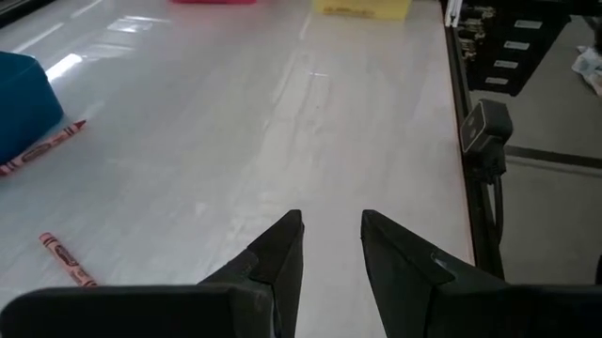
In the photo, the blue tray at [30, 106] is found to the left of the gripper.
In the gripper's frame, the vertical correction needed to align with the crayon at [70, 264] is 9.3cm down.
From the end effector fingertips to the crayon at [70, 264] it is 23.8cm.
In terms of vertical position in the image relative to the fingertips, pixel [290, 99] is further up.
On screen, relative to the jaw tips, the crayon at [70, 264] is lower.
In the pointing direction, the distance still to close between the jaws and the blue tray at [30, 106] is 22.7cm.
